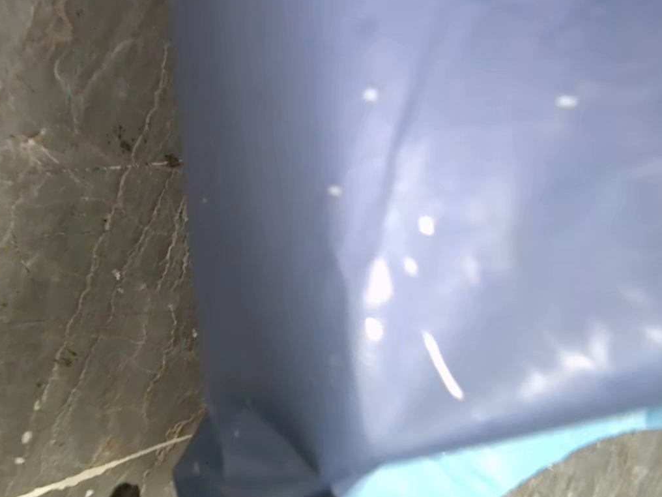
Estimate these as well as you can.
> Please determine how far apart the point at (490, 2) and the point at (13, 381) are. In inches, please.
5.2 inches.
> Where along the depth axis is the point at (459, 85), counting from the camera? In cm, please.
5.1 centimeters.
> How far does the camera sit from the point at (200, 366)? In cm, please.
12.4 centimeters.
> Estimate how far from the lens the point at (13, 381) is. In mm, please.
104 millimeters.
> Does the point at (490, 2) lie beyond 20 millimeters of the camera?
Yes.
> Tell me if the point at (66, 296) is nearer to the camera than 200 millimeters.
Yes.
